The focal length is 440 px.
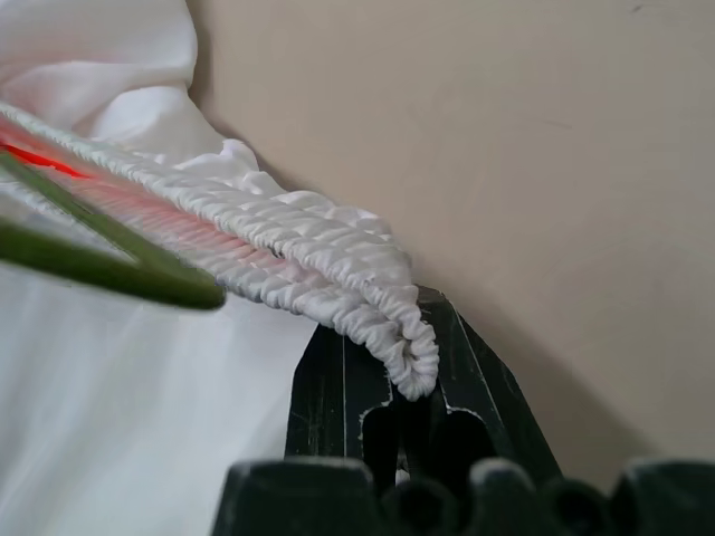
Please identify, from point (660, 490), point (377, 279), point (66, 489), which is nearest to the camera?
point (660, 490)

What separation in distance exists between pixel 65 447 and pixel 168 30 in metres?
0.190

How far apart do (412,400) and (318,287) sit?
2.2cm

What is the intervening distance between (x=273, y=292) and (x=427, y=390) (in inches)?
1.09

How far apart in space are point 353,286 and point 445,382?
0.063 ft

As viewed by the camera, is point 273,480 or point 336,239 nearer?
point 273,480

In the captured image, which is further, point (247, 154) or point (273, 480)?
point (247, 154)

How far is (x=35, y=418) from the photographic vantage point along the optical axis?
0.177m

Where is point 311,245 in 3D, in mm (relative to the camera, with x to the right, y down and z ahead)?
(-7, -4, 72)

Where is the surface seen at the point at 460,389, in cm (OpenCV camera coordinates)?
(1.5, 1.7, 6.1)

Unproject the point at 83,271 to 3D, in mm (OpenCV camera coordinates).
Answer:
(-47, 1, 76)

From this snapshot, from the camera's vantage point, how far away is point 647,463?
49 mm

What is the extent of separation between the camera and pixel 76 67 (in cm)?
19.3

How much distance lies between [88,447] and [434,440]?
0.526 feet

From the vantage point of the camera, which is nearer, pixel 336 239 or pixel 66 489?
pixel 336 239

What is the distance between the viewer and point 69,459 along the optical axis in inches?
6.58

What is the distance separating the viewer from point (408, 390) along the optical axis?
0.203 ft

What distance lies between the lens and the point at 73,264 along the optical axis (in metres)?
0.075

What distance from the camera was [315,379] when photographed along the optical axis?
0.201 feet

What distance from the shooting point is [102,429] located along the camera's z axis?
16.7 centimetres

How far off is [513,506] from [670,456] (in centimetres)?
11.0

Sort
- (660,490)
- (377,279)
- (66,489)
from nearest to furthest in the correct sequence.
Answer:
(660,490)
(377,279)
(66,489)

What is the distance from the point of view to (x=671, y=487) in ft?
0.153
